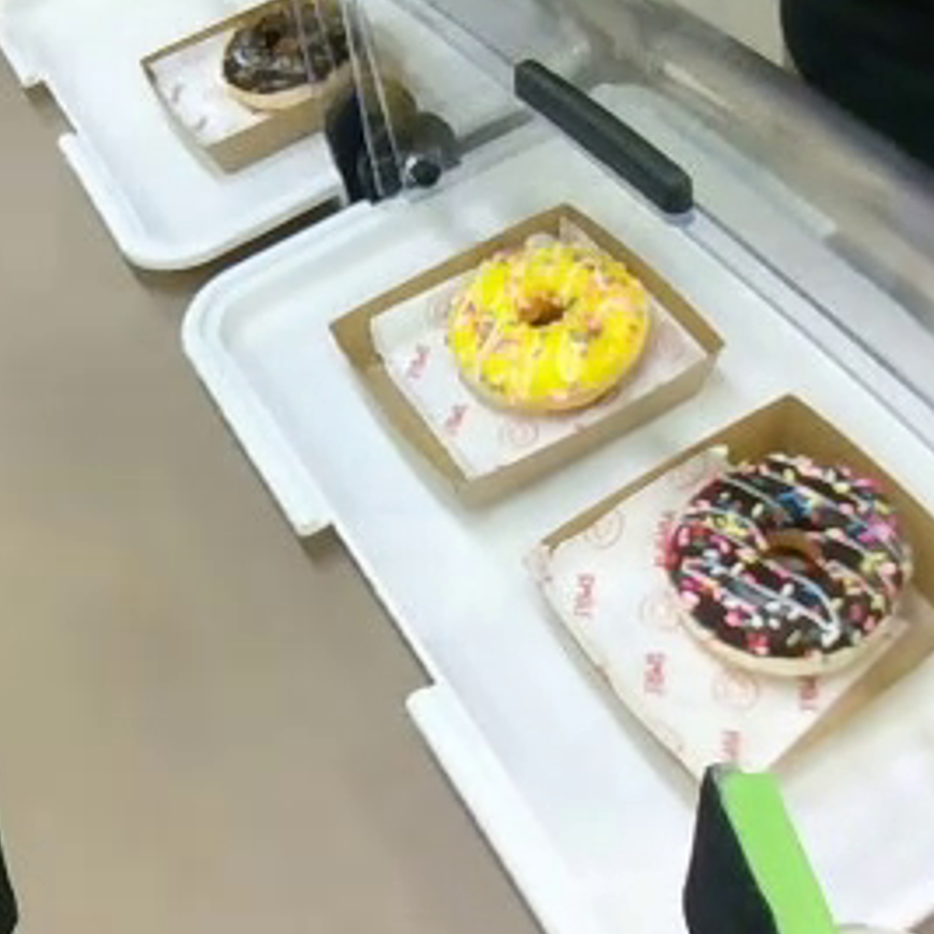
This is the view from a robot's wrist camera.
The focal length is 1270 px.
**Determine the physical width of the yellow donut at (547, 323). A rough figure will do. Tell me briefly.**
Probably around 94 mm.

